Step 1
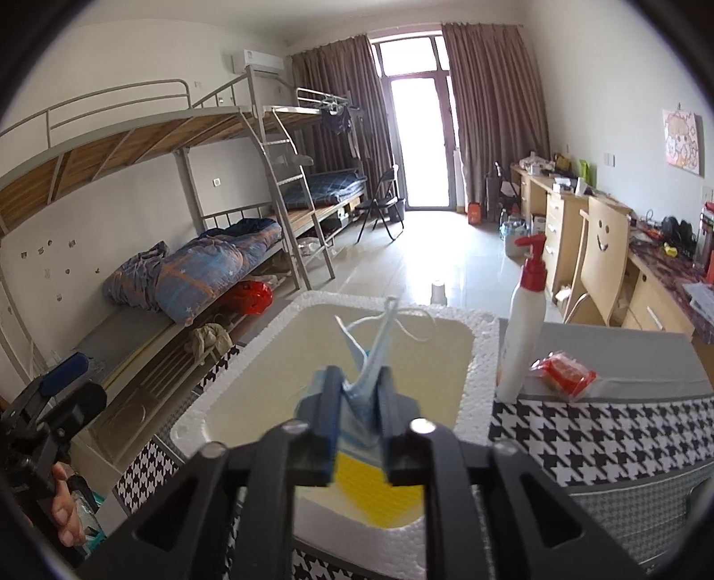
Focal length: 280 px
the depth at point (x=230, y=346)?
The camera is 1.61m from point (x=230, y=346).
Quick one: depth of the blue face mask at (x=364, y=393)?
The blue face mask at (x=364, y=393) sits about 0.10m away.
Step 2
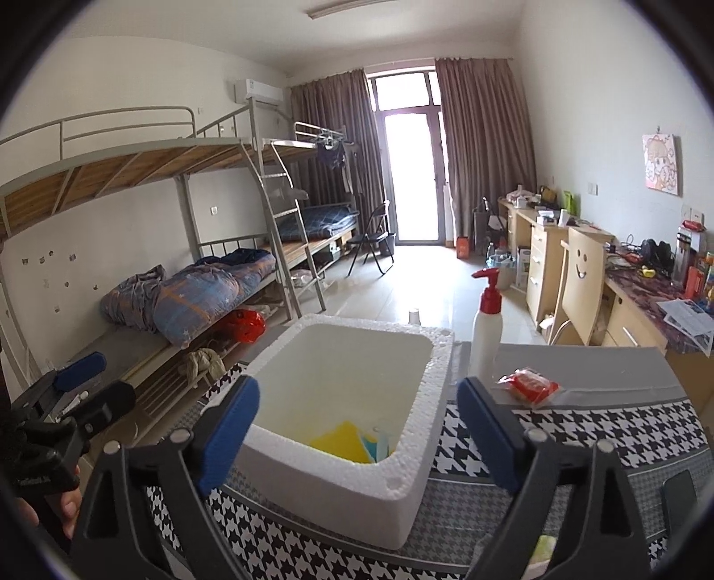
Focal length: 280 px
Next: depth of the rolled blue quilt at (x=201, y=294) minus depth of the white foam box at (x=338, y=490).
The rolled blue quilt at (x=201, y=294) sits 1.10m further back.
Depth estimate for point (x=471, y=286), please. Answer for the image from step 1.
Maybe 1.93m.
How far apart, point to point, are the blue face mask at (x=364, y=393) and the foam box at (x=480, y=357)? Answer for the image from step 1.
~0.09m
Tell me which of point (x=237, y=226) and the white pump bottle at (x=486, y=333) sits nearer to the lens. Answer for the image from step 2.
The white pump bottle at (x=486, y=333) sits closer.
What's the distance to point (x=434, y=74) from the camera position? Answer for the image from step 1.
The camera is 2.53m from point (x=434, y=74).
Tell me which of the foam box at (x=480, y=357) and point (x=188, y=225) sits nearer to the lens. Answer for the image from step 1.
The foam box at (x=480, y=357), it seems.
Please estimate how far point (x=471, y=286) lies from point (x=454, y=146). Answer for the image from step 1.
2.27m or so.
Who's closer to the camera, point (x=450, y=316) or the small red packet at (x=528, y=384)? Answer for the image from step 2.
The small red packet at (x=528, y=384), it seems.
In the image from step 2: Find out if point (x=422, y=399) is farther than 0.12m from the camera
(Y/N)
Y
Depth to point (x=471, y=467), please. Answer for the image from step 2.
The depth is 0.27m.
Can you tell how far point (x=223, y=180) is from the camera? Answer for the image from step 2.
Somewhere near 2.53m.
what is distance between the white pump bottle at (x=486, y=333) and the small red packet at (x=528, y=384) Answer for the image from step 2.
My estimate is 0.14m.
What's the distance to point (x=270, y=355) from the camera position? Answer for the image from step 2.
Somewhere near 0.25m.
